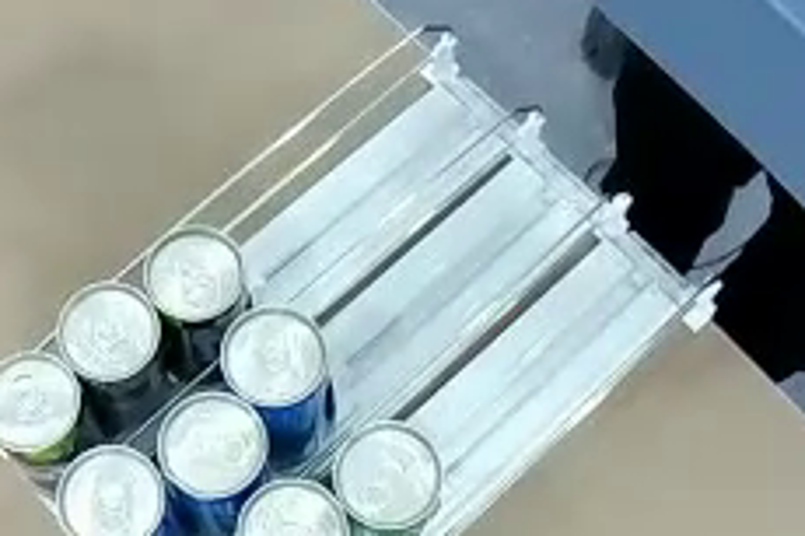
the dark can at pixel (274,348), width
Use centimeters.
4.4 centimeters.
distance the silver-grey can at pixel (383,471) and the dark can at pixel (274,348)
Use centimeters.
7.9 centimeters.
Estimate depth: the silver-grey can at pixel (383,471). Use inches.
23.1 inches.
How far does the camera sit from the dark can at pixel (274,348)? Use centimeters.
60.7 centimeters.
